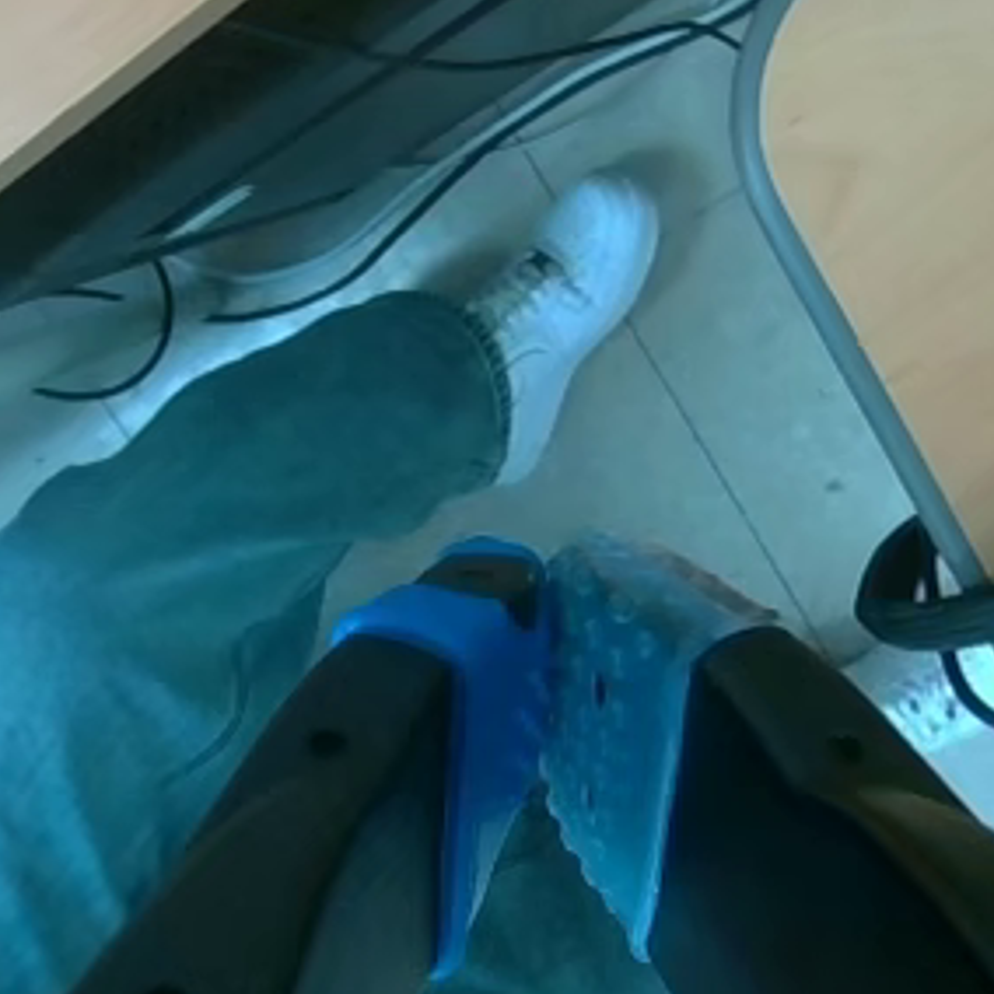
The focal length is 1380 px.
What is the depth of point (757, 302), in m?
1.112
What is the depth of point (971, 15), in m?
0.346
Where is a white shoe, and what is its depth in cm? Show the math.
Pixel: (579, 267)
Opposite edges: (494, 288), (592, 350)
Size in pixels = √((592 − 494)² + (350 − 288)²) = 116 px
Actual size ≈ 9.2 cm
Distance from the camera = focal length × actual size / size in pixels = 1380 × 9.2 / 116 = 109.4 cm
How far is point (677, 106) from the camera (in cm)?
108.5
